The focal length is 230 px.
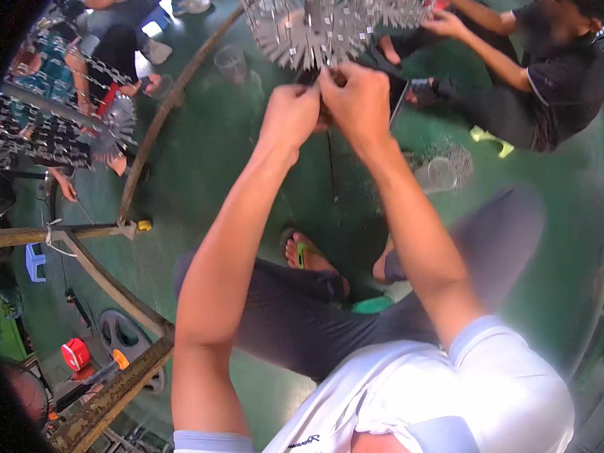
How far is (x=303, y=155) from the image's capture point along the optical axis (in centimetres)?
74.9

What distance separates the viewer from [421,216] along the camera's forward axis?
10.58 inches

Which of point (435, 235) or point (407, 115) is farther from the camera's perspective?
point (407, 115)

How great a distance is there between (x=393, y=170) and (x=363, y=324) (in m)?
0.328

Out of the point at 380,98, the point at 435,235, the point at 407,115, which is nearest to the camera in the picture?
the point at 380,98

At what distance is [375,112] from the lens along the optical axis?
240 mm

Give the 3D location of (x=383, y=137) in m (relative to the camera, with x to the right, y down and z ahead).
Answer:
(0.099, -0.112, 0.261)

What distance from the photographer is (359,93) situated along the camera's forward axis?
228mm

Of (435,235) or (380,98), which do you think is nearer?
(380,98)

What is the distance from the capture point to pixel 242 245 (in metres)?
0.246

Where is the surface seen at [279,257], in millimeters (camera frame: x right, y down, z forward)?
(-70, 97, 723)

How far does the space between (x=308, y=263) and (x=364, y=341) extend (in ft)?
1.056

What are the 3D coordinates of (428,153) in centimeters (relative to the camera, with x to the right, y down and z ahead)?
(44.8, -26.3, 71.3)

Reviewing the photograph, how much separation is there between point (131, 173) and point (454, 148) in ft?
3.791

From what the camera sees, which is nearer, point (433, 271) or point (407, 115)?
point (433, 271)

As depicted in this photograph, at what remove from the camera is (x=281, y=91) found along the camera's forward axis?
9.78 inches

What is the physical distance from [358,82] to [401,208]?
166 millimetres

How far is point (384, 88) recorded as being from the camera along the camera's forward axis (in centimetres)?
22.7

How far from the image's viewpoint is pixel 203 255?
234 mm

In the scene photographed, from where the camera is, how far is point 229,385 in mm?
223

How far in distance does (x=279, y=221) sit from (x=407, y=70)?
0.737 meters

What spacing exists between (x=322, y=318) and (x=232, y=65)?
2.663 ft

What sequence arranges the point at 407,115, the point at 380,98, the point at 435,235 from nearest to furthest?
the point at 380,98
the point at 435,235
the point at 407,115
